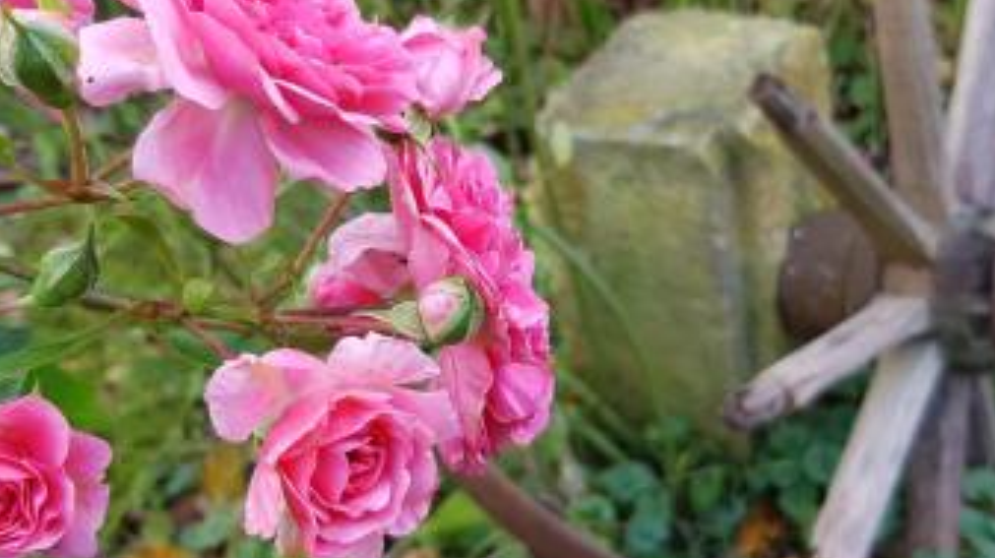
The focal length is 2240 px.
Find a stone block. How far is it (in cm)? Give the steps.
Location: (674, 208)
Endpoints: (648, 417), (698, 13)
Apparent size = sqrt((698 - 648)^2 + (417 - 13)^2) = 407 px
Real size ≈ 39.9 cm
Distance from the camera = focal length * real size / apparent size = 2240 * 39.9 / 407 = 219.6 cm
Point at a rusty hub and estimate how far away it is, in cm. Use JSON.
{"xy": [966, 287], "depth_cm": 216.6}
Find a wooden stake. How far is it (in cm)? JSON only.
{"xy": [907, 60], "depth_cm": 211.8}
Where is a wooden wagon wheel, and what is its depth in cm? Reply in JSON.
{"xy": [887, 299], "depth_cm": 213.8}
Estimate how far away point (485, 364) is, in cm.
131.4
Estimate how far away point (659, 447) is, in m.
2.318
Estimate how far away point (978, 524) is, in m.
2.201
